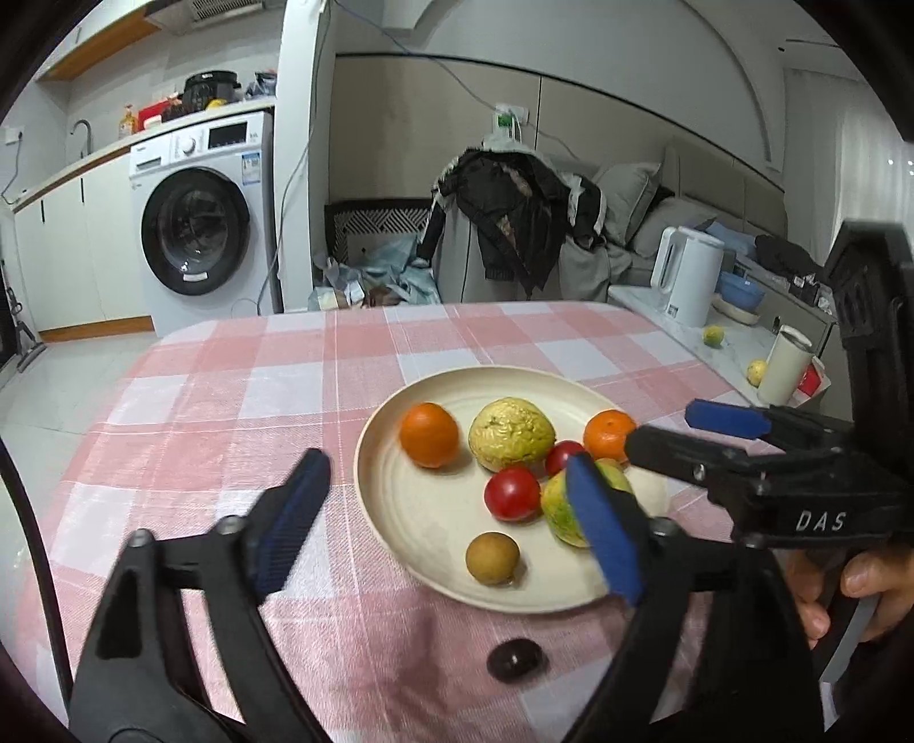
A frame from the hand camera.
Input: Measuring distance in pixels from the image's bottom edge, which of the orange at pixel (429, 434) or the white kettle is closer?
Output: the orange
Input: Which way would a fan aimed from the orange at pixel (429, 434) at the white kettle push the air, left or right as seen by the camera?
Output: right
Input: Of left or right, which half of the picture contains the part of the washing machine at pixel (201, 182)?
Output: left
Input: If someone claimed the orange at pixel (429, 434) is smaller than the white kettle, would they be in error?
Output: no
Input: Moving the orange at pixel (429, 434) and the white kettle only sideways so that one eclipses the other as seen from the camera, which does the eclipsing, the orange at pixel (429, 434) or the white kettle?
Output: the orange
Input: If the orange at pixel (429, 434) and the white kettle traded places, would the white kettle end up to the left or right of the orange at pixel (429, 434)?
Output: left
